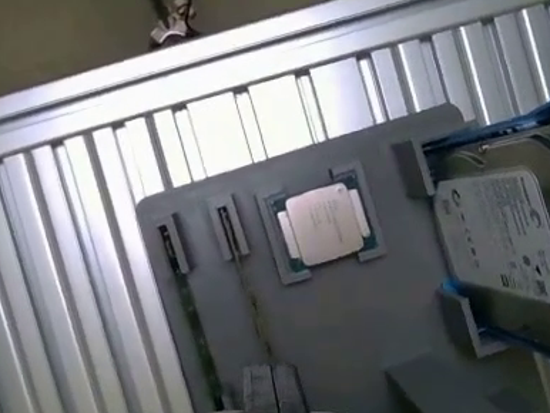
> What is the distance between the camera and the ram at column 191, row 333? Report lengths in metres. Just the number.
0.341
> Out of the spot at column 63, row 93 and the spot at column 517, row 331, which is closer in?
spot at column 517, row 331
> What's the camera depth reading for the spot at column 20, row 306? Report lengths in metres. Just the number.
0.337
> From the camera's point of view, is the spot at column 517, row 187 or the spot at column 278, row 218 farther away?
spot at column 278, row 218
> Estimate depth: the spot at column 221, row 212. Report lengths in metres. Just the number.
0.315
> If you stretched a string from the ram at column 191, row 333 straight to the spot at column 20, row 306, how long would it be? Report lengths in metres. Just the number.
0.109
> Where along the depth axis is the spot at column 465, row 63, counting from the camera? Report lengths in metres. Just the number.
0.361
